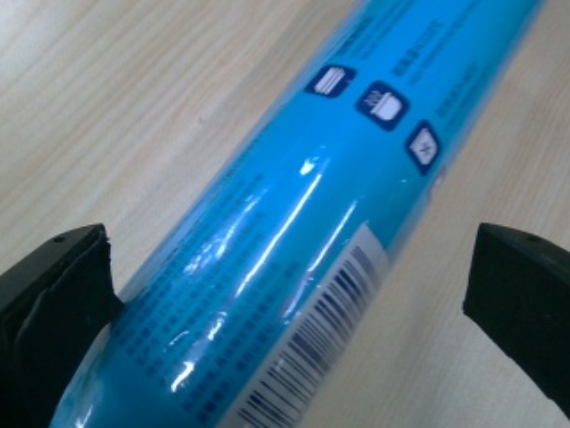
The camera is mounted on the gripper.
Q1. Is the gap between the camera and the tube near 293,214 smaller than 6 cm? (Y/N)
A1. N

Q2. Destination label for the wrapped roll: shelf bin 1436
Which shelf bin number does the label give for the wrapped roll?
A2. The label gives shelf bin 1436.

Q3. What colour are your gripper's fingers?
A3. Your gripper's fingers are black.

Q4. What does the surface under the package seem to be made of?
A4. It seems to be made of wood or a wood-look laminate.

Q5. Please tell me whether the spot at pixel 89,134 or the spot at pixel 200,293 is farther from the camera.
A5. The spot at pixel 89,134

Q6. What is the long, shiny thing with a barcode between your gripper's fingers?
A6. It is a tube-shaped package in a glossy printed wrapper.

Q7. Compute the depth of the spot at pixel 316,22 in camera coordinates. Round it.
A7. 17 cm

